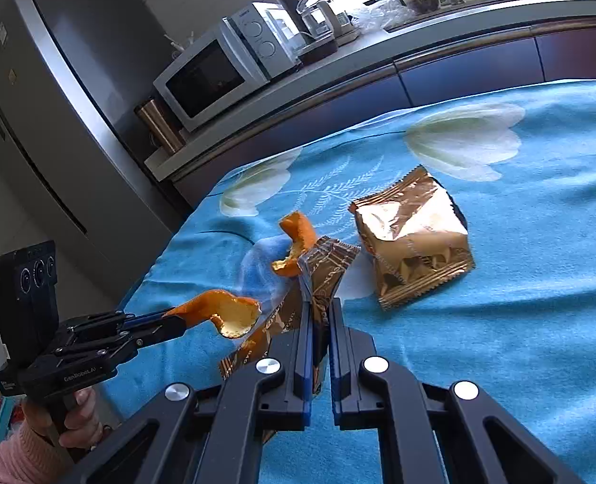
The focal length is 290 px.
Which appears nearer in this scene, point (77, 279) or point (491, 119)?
point (491, 119)

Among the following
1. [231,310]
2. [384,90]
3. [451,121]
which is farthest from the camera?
[384,90]

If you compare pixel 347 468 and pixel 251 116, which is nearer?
pixel 347 468

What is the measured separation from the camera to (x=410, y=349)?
0.459 ft

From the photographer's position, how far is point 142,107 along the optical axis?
716 mm

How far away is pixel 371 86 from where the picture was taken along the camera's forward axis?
0.532 metres

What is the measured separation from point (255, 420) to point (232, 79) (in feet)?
2.924

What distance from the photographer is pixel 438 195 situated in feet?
0.632

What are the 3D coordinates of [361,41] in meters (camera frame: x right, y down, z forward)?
(0.163, -0.547, 0.642)

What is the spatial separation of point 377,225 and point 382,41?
1.589 ft

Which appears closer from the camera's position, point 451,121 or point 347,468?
point 347,468

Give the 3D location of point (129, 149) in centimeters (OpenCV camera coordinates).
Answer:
(-53.1, -28.4, 77.2)

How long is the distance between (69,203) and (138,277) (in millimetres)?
449

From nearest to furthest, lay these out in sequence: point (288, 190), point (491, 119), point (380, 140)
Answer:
point (491, 119), point (380, 140), point (288, 190)

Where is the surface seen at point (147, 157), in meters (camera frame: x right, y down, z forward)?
(-0.491, -0.268, 0.826)

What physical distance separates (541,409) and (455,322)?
2.72 inches

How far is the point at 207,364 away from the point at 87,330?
11.3cm

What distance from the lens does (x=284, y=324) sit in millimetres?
137

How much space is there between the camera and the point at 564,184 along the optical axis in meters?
0.138

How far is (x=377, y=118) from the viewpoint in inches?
13.56

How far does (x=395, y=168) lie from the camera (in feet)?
0.881

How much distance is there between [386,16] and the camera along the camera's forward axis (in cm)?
71.7

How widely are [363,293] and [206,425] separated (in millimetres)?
141
